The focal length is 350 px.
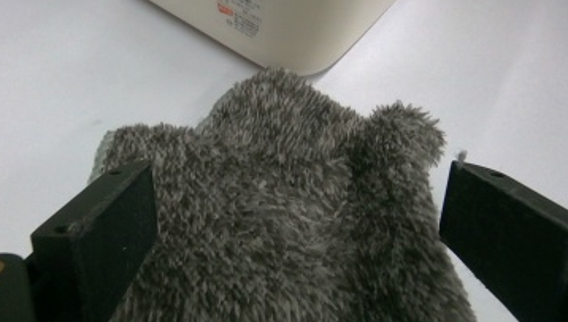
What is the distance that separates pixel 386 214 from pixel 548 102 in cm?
18.0

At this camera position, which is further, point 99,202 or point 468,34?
point 468,34

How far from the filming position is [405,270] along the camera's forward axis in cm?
10.7

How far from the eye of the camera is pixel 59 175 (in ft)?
0.517

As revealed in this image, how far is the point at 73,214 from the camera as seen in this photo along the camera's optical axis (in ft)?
0.209

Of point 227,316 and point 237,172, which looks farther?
point 237,172

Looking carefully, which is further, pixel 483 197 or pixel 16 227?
pixel 16 227

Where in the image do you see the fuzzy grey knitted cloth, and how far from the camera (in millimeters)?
[281,226], 121 millimeters

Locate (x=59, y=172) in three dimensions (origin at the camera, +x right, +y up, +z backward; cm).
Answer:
(-10.7, -0.5, -15.8)

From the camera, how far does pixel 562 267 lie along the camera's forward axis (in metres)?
0.065

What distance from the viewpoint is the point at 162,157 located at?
12.5cm

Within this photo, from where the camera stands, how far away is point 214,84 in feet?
0.648

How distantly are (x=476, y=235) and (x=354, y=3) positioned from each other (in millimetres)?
128

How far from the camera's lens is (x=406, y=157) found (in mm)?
126

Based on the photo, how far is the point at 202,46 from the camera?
0.212m

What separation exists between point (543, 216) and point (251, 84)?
13.2 centimetres

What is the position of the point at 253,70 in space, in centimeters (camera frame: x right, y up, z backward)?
(-1.9, 5.5, -20.7)

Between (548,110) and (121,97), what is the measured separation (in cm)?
25.9
